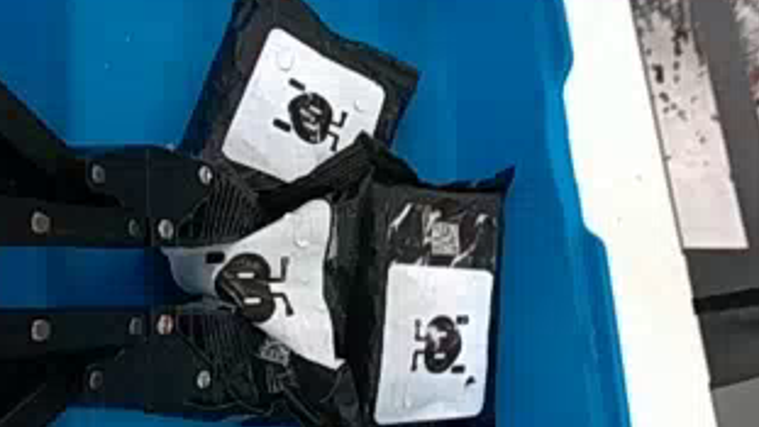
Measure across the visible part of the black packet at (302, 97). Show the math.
Physical size ~ 7.8 cm
Edges: (212, 63), (393, 131)
Apparent size = sqrt((393 - 212)**2 + (131 - 63)**2) = 193 px
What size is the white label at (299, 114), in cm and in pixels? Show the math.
Physical size ~ 4.7 cm
Edges: (247, 90), (353, 139)
Apparent size = sqrt((353 - 247)**2 + (139 - 90)**2) = 117 px
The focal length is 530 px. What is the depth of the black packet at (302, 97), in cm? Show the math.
Depth = focal length * physical size / apparent size = 530 * 7.8 / 193 = 21.4 cm
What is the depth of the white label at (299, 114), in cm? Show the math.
Depth = focal length * physical size / apparent size = 530 * 4.7 / 117 = 21.3 cm
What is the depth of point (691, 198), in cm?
180.9
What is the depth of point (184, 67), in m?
0.233
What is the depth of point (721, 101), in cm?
206.4
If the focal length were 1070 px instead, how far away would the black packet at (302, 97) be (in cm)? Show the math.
Depth = focal length * physical size / apparent size = 1070 * 7.8 / 193 = 43.2 cm
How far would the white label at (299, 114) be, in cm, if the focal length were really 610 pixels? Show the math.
Depth = focal length * physical size / apparent size = 610 * 4.7 / 117 = 24.5 cm
